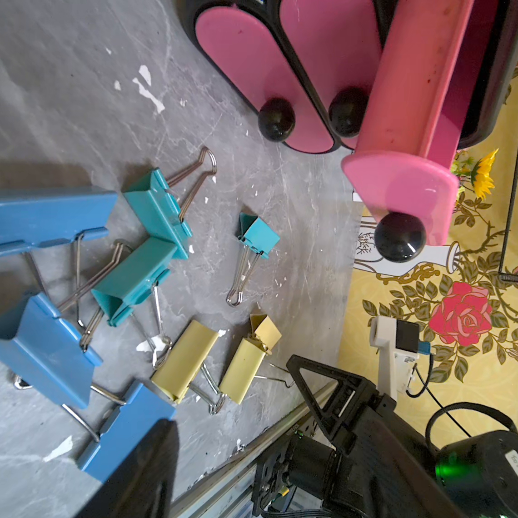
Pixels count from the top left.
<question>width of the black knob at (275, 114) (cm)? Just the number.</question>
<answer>2.9</answer>
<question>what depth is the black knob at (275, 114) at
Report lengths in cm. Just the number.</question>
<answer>23.8</answer>
